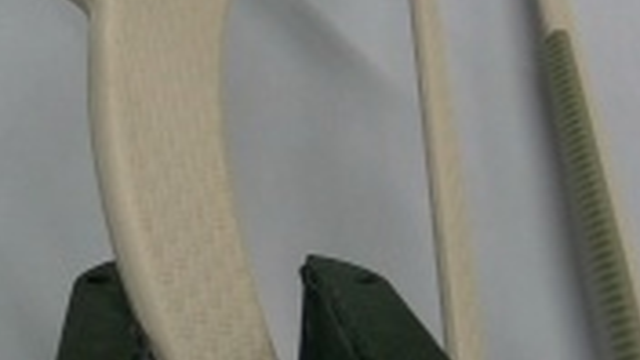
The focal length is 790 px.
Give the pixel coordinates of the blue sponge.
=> Not in the image
